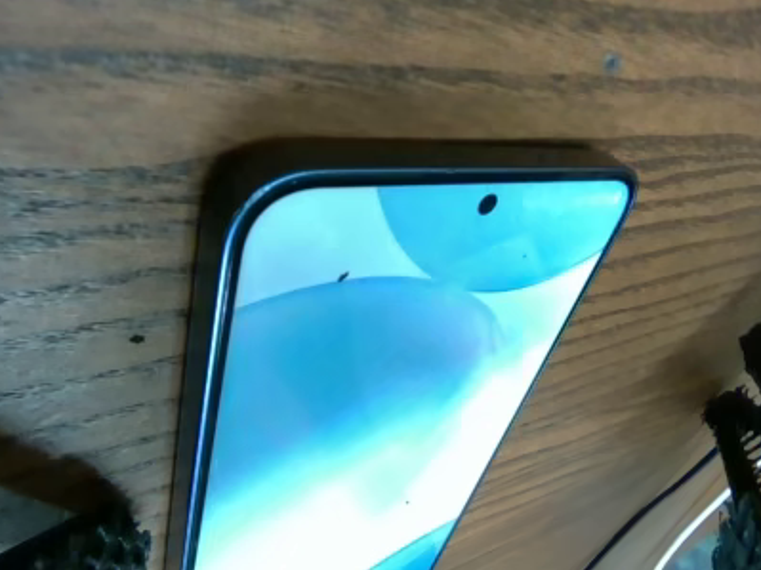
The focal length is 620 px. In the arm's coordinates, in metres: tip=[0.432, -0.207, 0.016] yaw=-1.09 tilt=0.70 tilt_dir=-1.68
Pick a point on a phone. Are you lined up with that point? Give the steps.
Phone: pixel (399, 256)
Spot straight below the gripper: (356, 436)
Gap right in the image ≈ 0.010 m
Gap up in the image ≈ 0.037 m
Image right, in the arm's axes = (cos(yaw), sin(yaw)) = (cos(-1.09), sin(-1.09)) = (0.462, -0.887)
Image up, in the arm's axes = (-sin(yaw), cos(yaw)) = (0.887, 0.462)
Move = gap right · image right + gap up · image up = 0.010 · (0.462, -0.887) + 0.037 · (0.887, 0.462) = (0.037, 0.008) m
New position = tip + move = (0.432, -0.207) + (0.037, 0.008) = (0.469, -0.199) m
Length of the move = √(0.037² + 0.008²) = 0.038 m
Lined up (within 0.02 m)? 0.038 ≥ 0.02, so no
